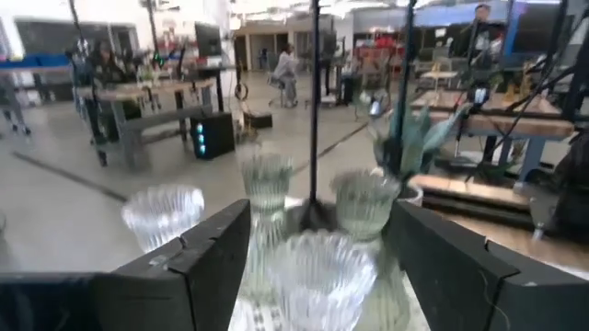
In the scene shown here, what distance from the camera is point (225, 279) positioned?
78 mm

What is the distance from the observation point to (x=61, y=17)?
3.849 m

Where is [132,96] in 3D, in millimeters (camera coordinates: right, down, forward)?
(-1588, -700, 2873)

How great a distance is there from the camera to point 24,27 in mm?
3741

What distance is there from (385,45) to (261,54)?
200.8 cm

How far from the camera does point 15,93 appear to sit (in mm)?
4055

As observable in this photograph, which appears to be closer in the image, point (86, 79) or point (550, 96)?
point (550, 96)

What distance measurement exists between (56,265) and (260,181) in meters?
2.141

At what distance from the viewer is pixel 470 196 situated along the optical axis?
64.0 centimetres

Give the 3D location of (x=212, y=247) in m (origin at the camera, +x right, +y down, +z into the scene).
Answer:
(-0.020, 0.019, 0.070)

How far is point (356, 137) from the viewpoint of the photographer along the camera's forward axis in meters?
3.589

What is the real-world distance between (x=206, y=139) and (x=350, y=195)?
329.7cm

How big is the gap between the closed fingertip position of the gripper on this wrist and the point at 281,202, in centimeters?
10.4

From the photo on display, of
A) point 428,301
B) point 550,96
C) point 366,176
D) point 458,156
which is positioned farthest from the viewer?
point 458,156

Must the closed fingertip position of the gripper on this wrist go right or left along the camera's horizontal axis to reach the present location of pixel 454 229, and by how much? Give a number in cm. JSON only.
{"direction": "right", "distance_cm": 3.2}

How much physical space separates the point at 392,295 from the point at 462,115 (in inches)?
58.86

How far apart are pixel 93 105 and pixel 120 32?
1.439 m

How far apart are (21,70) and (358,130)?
4436 millimetres

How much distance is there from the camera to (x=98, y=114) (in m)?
3.239

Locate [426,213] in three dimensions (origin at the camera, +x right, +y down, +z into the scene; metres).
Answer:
(0.040, 0.014, 0.091)

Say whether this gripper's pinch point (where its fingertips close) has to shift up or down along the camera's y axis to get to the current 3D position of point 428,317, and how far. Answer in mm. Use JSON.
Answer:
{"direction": "down", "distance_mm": 23}

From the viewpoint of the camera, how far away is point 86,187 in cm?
272.5

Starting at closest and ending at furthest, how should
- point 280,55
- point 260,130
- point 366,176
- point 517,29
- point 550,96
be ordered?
point 366,176, point 550,96, point 517,29, point 260,130, point 280,55

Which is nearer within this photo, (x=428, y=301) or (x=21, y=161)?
(x=428, y=301)

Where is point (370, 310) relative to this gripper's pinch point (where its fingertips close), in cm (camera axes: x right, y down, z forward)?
(3.9, 7.6, 8.8)

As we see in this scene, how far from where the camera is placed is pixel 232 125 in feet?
11.525

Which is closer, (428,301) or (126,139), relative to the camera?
(428,301)
